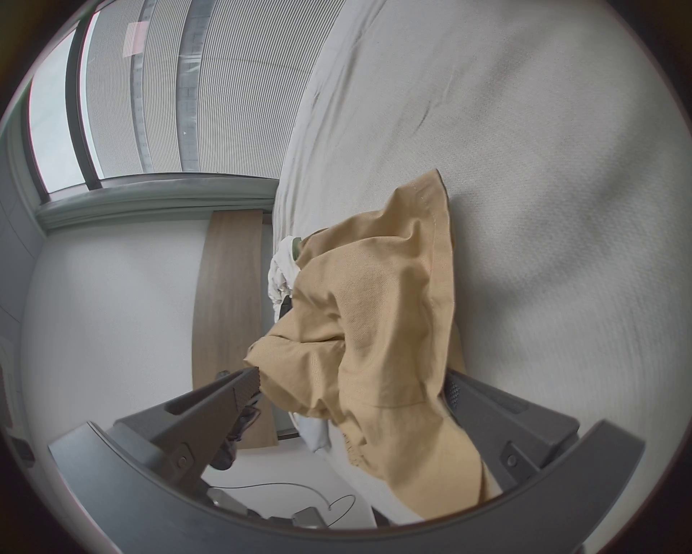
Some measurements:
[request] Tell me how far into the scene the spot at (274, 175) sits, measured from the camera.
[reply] 1.163m
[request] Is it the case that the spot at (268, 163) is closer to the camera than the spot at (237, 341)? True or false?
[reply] false
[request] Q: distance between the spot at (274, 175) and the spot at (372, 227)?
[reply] 1.344m
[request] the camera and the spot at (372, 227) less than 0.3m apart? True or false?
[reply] true
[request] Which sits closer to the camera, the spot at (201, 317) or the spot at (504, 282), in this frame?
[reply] the spot at (504, 282)
